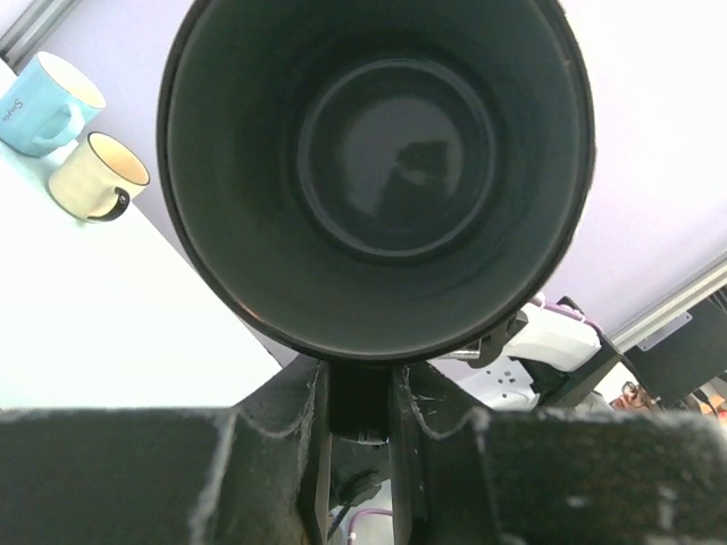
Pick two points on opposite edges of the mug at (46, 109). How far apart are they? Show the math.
Physical span ≈ 12.9 cm
Edges: (14, 149), (78, 70)
Apparent span = √((78 - 14)² + (149 - 70)²) = 102 px
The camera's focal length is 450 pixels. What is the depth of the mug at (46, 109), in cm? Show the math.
Distance from the camera = focal length × physical span / apparent span = 450 × 12.9 / 102 = 56.9 cm
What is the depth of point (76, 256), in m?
0.523
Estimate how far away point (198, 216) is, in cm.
10.0
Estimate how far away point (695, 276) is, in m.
0.777
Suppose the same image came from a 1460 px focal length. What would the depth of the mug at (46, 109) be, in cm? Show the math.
Distance from the camera = focal length × physical span / apparent span = 1460 × 12.9 / 102 = 184.6 cm
